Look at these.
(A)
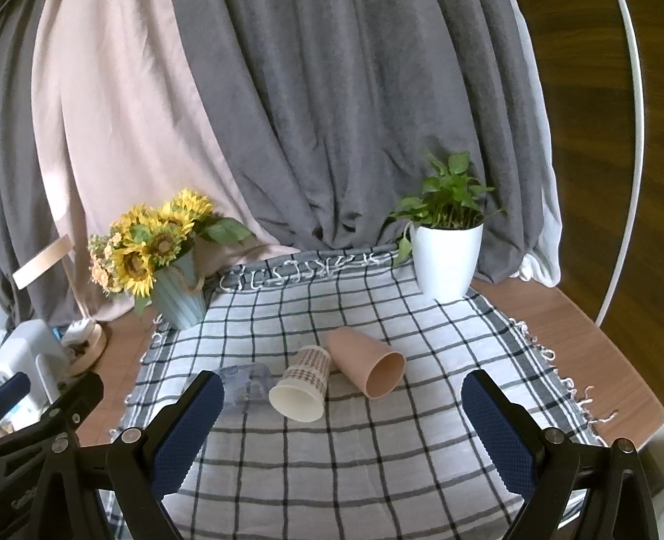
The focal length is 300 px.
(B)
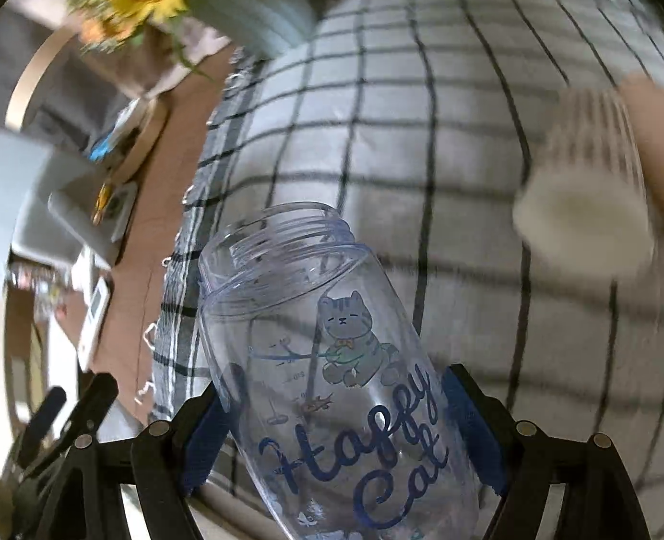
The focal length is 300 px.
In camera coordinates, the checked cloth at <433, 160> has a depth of 177 mm.
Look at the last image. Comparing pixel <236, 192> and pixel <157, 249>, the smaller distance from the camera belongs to pixel <236, 192>.
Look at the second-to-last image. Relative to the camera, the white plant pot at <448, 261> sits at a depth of 491 mm.
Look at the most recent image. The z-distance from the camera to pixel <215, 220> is 254 mm.
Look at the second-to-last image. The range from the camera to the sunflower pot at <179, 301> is 543 mm.
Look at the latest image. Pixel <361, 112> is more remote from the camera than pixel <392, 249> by 38 mm.
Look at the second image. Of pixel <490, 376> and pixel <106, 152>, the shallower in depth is pixel <490, 376>.
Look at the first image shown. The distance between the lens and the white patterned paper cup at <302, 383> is 338 mm.
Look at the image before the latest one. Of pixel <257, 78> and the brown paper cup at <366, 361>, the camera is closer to the brown paper cup at <366, 361>.
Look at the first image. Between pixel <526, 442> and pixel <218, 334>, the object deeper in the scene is pixel <218, 334>.
